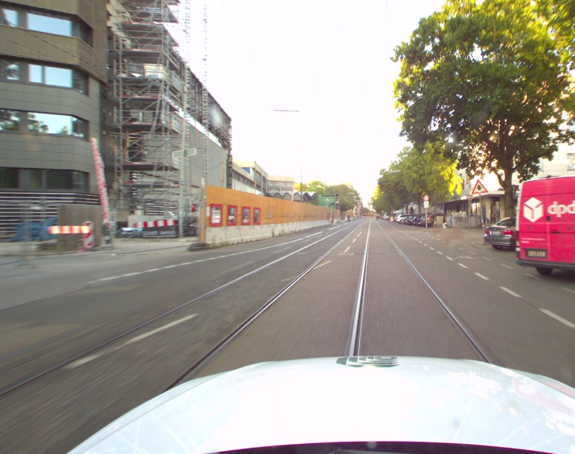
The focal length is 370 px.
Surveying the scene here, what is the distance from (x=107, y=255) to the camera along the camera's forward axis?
16319 mm

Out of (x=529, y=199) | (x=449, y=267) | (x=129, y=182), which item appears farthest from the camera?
(x=129, y=182)

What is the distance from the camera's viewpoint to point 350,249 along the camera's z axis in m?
15.3

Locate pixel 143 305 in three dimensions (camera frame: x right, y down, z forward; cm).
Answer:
(-231, 128, 693)

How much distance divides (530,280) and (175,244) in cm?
1803

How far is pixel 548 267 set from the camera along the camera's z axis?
29.2ft

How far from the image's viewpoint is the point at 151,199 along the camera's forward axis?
31707mm

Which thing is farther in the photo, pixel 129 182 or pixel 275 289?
pixel 129 182

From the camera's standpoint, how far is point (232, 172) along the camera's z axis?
7654 cm

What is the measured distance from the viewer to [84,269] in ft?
40.2

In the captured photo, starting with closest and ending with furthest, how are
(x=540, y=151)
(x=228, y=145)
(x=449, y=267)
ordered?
(x=449, y=267) → (x=540, y=151) → (x=228, y=145)

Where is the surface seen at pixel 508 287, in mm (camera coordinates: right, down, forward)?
(4622, 1271, 7065)

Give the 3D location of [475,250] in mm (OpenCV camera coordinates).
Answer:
(8028, 1009, 14586)

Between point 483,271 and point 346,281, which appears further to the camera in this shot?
point 483,271

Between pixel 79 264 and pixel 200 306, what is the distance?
351 inches

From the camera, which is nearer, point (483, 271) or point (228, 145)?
point (483, 271)

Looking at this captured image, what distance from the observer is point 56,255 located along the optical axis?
1679 centimetres

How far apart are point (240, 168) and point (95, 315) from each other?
253 feet

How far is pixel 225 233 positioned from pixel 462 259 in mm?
12650

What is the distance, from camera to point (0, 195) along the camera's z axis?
2598cm

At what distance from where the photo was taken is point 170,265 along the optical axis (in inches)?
490

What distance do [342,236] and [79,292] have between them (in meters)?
18.2

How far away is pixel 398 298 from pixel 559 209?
15.3ft
